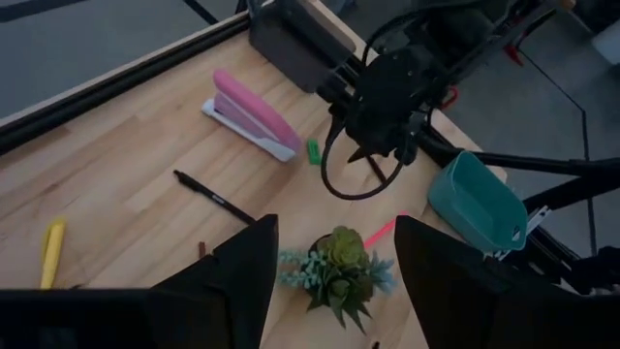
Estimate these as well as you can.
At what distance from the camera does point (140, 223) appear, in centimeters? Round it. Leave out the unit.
40

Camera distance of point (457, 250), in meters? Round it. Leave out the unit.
0.08

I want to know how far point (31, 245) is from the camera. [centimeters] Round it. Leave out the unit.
34

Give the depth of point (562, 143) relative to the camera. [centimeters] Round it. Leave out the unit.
337

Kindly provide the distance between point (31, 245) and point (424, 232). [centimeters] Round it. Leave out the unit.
43

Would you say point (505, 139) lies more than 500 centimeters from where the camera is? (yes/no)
no

